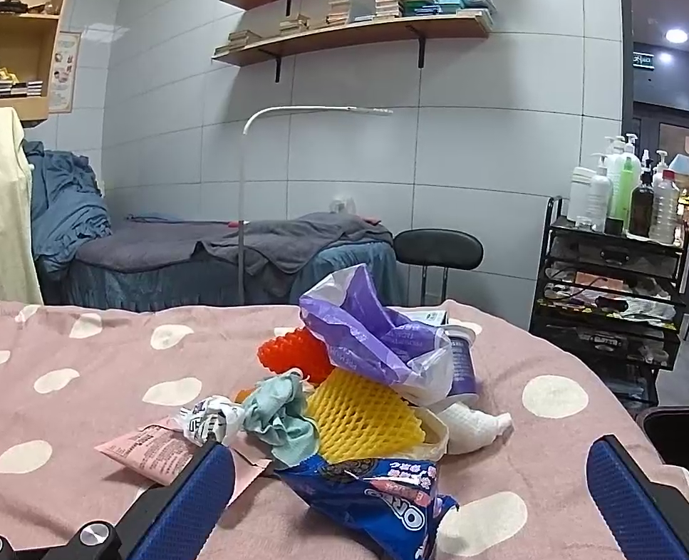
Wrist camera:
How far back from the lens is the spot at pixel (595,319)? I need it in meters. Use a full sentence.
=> In camera coordinates, the spot at pixel (595,319) has a depth of 0.77 m.
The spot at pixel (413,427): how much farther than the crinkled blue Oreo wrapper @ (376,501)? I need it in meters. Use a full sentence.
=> The depth gap between the crinkled blue Oreo wrapper @ (376,501) and the farther spot at pixel (413,427) is 0.09 m.
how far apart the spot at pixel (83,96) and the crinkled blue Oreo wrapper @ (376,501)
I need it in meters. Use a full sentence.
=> The 3D distance between the spot at pixel (83,96) and the crinkled blue Oreo wrapper @ (376,501) comes to 3.26 m.
